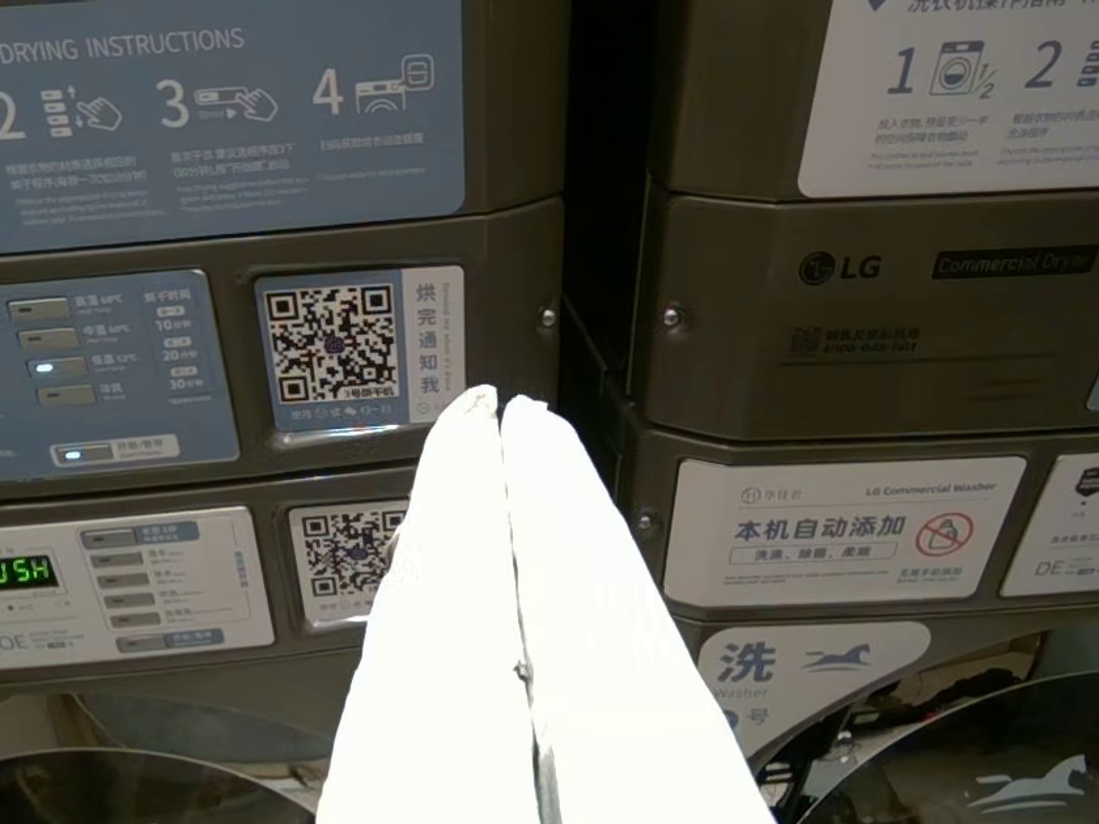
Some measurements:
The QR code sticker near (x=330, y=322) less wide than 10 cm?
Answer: Yep
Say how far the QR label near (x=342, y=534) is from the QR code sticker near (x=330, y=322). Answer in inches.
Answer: approx 5.1 in
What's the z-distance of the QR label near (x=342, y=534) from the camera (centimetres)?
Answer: Roughly 49.7 cm.
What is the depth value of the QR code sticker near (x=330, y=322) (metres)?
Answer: Approximately 0.423 m.
